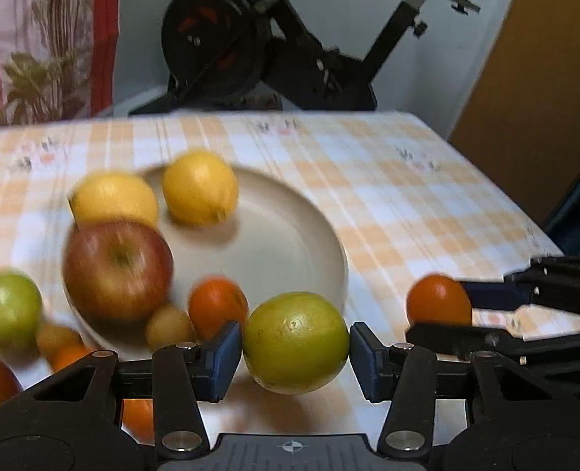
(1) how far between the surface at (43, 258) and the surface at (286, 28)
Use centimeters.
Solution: 108.7 centimeters
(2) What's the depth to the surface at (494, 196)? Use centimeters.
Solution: 44.5 centimeters
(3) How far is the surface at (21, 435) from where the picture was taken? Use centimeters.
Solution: 4.9 centimeters
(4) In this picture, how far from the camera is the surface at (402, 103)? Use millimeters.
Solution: 1321 millimeters
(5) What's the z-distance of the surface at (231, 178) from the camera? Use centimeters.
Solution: 26.9 centimeters
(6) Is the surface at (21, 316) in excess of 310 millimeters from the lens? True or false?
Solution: false
